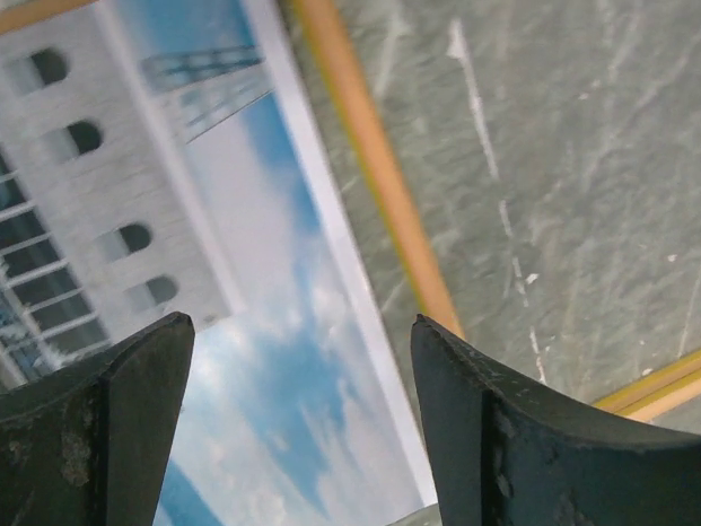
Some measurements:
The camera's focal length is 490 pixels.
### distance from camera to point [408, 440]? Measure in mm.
Roughly 363 mm.

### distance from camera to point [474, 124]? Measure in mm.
Roughly 304 mm.

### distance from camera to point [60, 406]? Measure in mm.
Roughly 74 mm.

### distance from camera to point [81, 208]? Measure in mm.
Roughly 264 mm.

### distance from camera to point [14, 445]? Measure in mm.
Roughly 60 mm.

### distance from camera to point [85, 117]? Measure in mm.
Roughly 251 mm.

